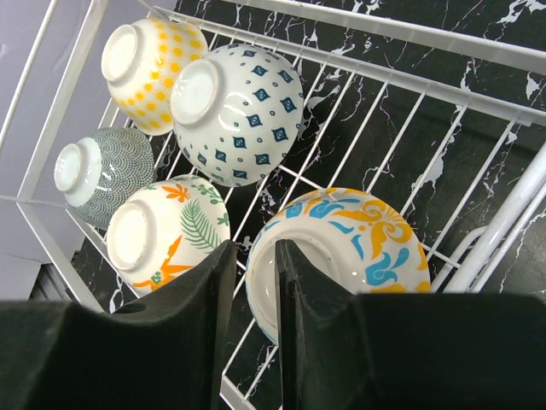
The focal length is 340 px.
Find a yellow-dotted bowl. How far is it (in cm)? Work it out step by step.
Location: (147, 53)
Edge pixels: (126, 113), (168, 21)
Span in the image = sqrt((168 - 126)^2 + (113 - 21)^2) = 101 px
Real span: about 9.5 cm
Distance = focal length * real span / span in the image = 340 * 9.5 / 101 = 32.0 cm
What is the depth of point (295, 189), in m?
0.302
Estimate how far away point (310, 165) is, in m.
0.297
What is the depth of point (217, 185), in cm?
35.3
